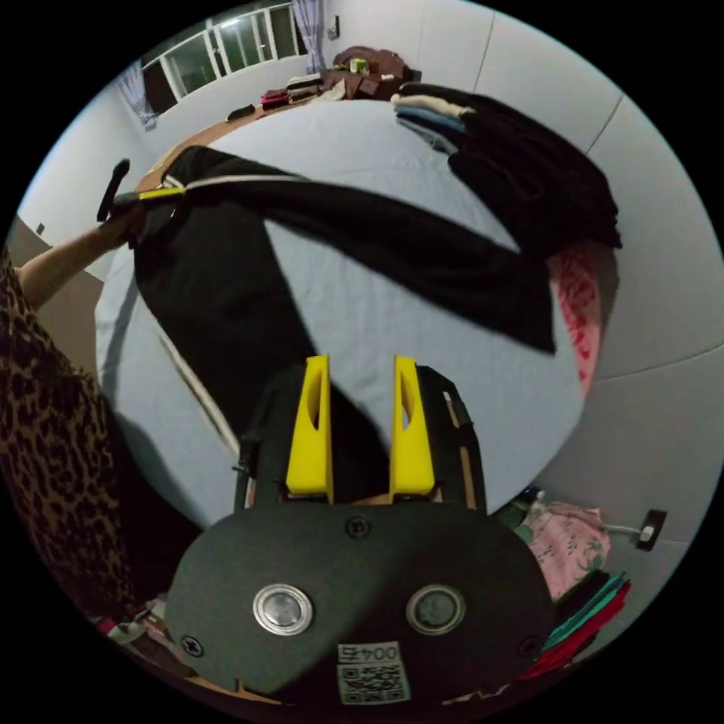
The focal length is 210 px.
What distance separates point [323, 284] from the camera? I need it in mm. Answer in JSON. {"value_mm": 282}
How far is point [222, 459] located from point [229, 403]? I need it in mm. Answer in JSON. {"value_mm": 83}
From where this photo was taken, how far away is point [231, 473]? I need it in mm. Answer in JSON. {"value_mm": 237}
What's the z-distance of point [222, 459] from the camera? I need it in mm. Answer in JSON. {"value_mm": 239}
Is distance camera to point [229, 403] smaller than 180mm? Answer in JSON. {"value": false}
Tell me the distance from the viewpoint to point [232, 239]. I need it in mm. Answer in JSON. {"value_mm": 290}
